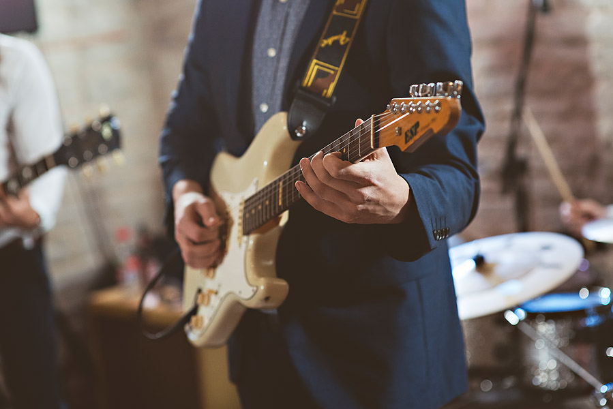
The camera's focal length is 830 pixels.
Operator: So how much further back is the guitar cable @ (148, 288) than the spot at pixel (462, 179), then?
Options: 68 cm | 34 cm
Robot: 34 cm
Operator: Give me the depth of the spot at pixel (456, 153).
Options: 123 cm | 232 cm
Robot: 123 cm
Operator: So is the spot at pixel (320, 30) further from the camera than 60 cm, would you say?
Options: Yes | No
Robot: Yes
